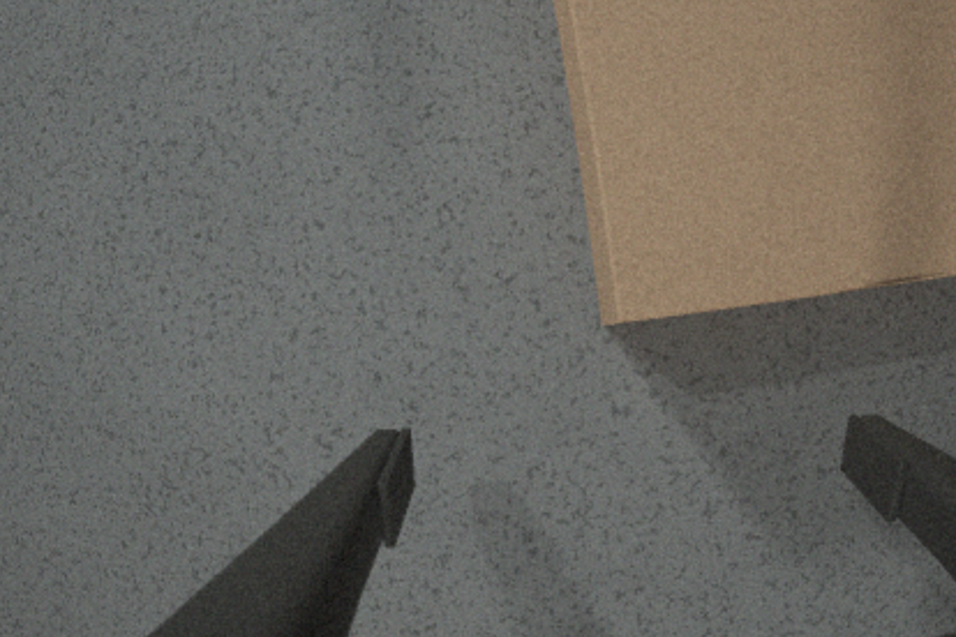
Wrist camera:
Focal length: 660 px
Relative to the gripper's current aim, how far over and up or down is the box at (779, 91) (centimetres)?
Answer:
3.3 to the right, 8.3 up
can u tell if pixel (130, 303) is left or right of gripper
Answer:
left
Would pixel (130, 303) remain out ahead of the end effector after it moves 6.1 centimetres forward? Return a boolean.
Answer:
False
